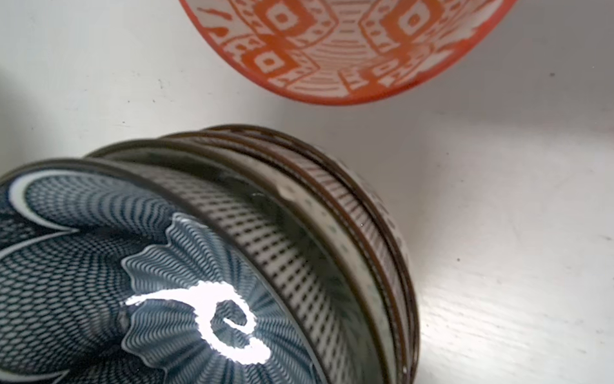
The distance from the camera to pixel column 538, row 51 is 5.6 inches.
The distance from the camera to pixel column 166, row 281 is 5.6 inches.
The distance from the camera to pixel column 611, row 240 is 5.8 inches.
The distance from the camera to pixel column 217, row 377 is 5.7 inches.
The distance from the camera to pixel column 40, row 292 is 5.1 inches.
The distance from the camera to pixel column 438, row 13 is 5.3 inches.
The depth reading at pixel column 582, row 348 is 6.2 inches.
